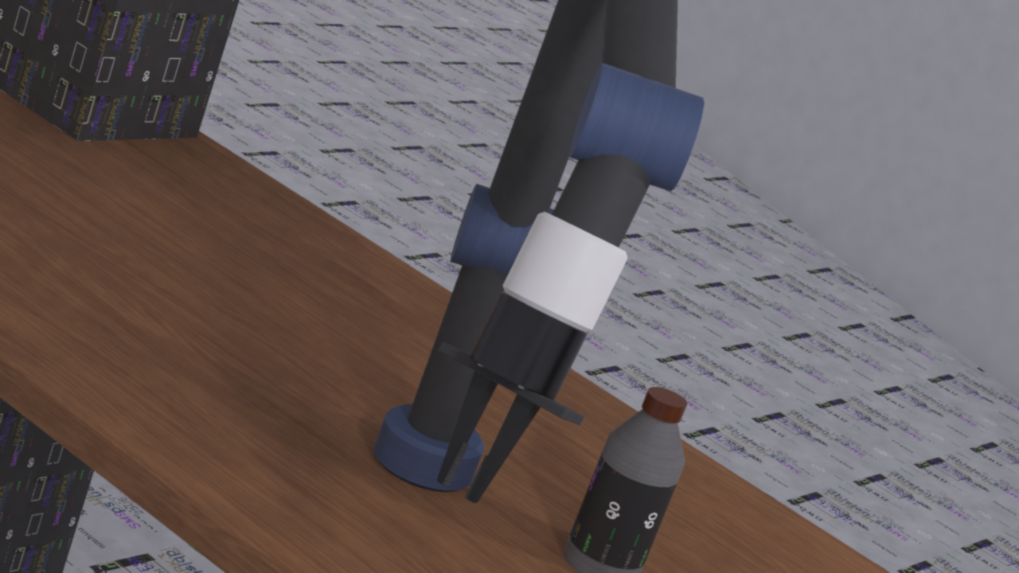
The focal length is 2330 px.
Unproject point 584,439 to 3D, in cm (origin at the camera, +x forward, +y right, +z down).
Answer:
(190.7, 6.2, 12.6)

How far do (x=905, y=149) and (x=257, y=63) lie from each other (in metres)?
1.50

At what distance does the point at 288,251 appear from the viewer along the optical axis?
2075 millimetres

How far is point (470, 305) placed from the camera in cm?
168.4

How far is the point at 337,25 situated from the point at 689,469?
409.4 cm

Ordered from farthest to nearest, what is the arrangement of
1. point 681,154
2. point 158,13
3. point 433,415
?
point 158,13 > point 433,415 > point 681,154

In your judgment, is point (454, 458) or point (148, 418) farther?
point (148, 418)

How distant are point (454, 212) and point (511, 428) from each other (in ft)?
11.32

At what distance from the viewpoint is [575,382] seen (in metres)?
2.02

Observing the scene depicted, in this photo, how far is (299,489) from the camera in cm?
164.9

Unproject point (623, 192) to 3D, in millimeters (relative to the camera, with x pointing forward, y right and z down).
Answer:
(1384, 68, -56)

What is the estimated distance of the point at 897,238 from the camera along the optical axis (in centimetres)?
532.3

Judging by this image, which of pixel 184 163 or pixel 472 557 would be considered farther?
pixel 184 163

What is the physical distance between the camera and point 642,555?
1.68 m

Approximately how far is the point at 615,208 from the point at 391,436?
1.307 feet

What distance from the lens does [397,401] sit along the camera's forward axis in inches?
72.85

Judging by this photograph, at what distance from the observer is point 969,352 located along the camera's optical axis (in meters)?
5.10
